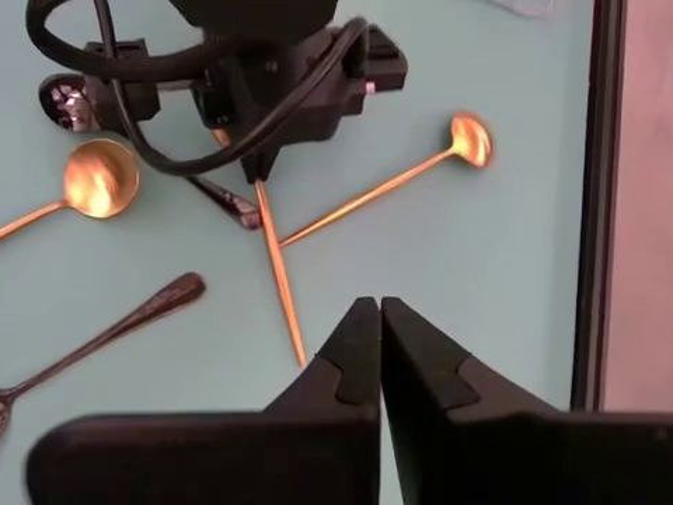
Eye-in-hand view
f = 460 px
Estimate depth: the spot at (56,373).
Measured from the camera, the spot at (56,373) is 28.4 cm away.

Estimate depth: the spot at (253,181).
Measured from the camera, the spot at (253,181) is 32.7 cm away.

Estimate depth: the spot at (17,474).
Measured from the camera, the spot at (17,474) is 27.3 cm away.

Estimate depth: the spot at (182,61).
Measured from the camera, the spot at (182,61) is 23.1 cm away.

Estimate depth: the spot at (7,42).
Measured from the camera, the spot at (7,42) is 29.7 cm away.

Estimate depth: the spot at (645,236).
Measured from the camera, the spot at (645,236) is 145.1 cm away.

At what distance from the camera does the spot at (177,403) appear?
From the look of it, the spot at (177,403) is 30.2 cm from the camera.

